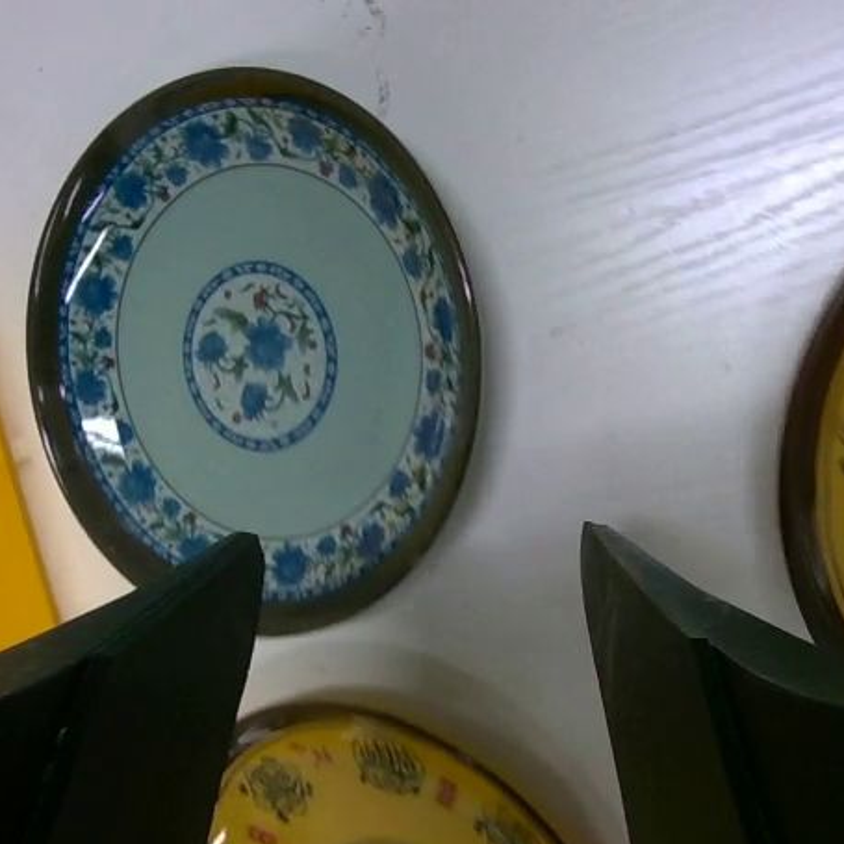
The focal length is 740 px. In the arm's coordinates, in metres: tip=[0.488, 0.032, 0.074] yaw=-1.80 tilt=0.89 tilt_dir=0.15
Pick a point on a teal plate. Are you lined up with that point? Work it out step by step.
Teal plate: at (255, 332)
Going straight down, the gripper lands at: (495, 514)
Error right in the picture ≈ -0.071 m
Error up in the picture ≈ 0.049 m
Picture right, in the arm's axes = (cos(yaw), sin(yaw)) = (cos(-1.80), sin(-1.80)) = (-0.227, -0.974)
Picture up, in the arm's axes = (-sin(yaw), cos(yaw)) = (0.974, -0.227)
Move = error right · picture right + error up · picture up = -0.071 · (-0.227, -0.974) + 0.049 · (0.974, -0.227) = (0.064, 0.058) m
Goal = tip + move = (0.488, 0.032) + (0.064, 0.058) = (0.552, 0.090) m
Length of the move = √(0.064² + 0.058²) = 0.086 m
Lined up (within 0.02 m)? 0.086 ≥ 0.02, so no
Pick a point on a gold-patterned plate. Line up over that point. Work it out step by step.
Gold-patterned plate: at (342, 798)
Going straight down, the gripper lands at: (495, 514)
Error right in the picture ≈ -0.050 m
Error up in the picture ≈ -0.089 m
Picture right, in the arm's axes = (cos(yaw), sin(yaw)) = (cos(-1.80), sin(-1.80)) = (-0.227, -0.974)
Picture up, in the arm's axes = (-sin(yaw), cos(yaw)) = (0.974, -0.227)
Move = error right · picture right + error up · picture up = -0.050 · (-0.227, -0.974) + (-0.089) · (0.974, -0.227) = (-0.075, 0.069) m
Goal = tip + move = (0.488, 0.032) + (-0.075, 0.069) = (0.413, 0.101) m
Length of the move = √((-0.075)² + 0.069²) = 0.102 m
Lined up to begin with (within 0.02 m)? 0.102 ≥ 0.02, so no
